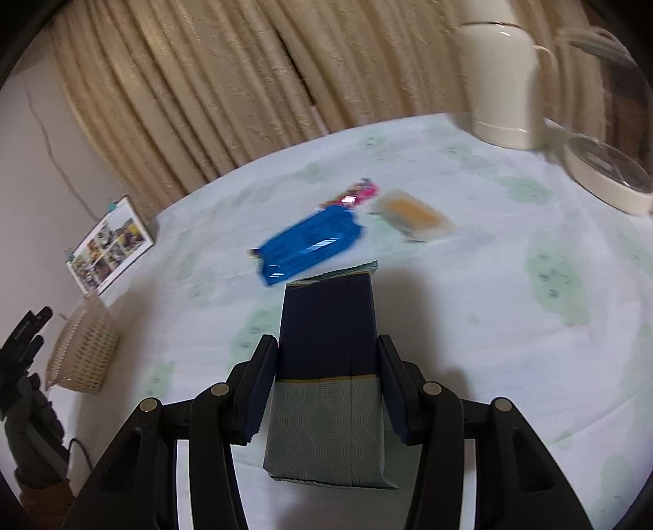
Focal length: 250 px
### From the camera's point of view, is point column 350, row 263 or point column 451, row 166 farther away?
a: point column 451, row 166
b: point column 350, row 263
a: point column 451, row 166

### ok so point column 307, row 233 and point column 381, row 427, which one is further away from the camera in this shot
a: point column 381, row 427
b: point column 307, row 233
b: point column 307, row 233

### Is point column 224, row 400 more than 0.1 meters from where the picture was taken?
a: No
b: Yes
a: No

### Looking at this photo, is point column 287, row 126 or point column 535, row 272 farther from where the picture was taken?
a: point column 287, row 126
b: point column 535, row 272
a: point column 287, row 126

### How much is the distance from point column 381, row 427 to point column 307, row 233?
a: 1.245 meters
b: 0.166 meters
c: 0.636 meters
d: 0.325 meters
b: 0.166 meters

